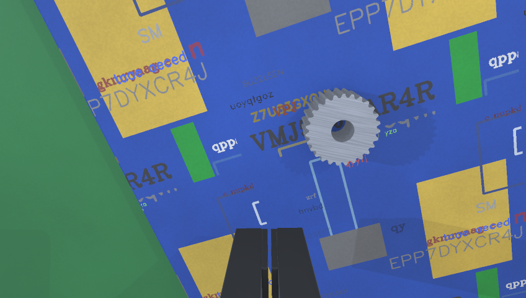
Operator: Would lining up on pixel <147, 239> mean heading right?
Robot: No.
Operator: Sideways and up-down adjustment to point the claw at the gear at <348, 135>? Reply in plain English.
Robot: Getting the TCP in line with the gear at <348, 135> takes 2.5 cm to the right and 3.7 cm up.
Operator: Is the book at <251, 162> at a distance of less than 5 cm from the tips of the gripper fingers?
Robot: Yes.
